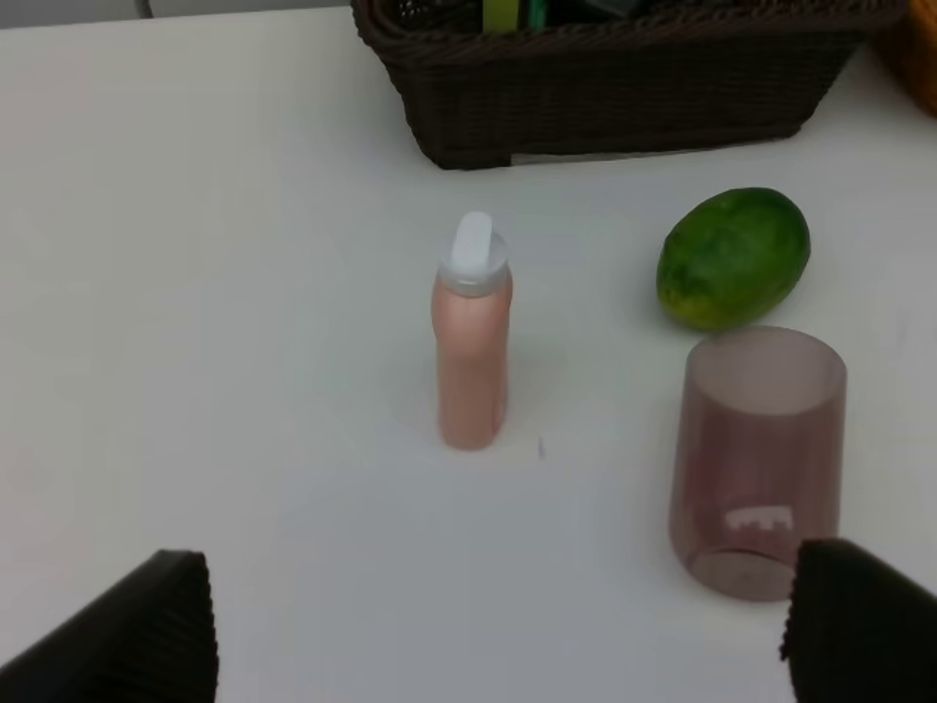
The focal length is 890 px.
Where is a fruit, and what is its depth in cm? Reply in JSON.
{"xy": [732, 258], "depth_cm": 41.3}
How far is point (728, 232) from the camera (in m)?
0.415
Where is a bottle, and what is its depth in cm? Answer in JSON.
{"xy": [472, 353], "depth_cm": 35.2}
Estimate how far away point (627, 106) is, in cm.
49.6
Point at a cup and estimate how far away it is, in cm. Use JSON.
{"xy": [756, 462], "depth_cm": 33.7}
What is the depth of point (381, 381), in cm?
43.7
